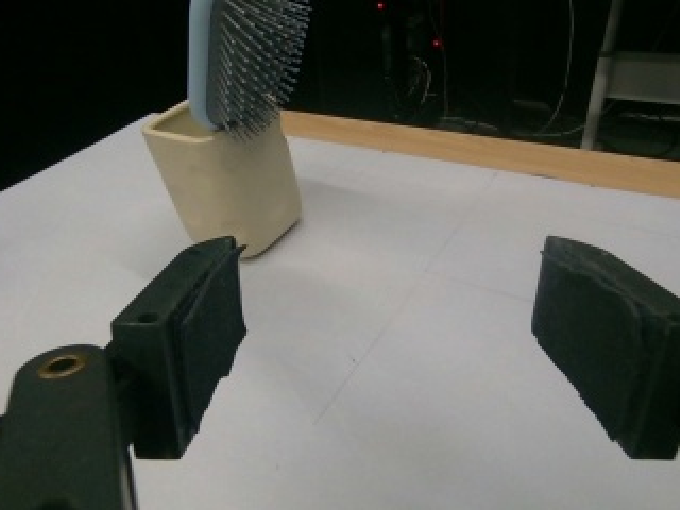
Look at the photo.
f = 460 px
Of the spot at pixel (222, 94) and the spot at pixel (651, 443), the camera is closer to the spot at pixel (651, 443).
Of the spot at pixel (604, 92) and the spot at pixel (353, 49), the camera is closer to the spot at pixel (604, 92).
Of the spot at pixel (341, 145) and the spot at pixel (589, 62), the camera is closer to the spot at pixel (341, 145).
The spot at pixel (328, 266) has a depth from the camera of 348 mm.
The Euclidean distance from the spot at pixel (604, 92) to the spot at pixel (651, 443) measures 1652 mm.
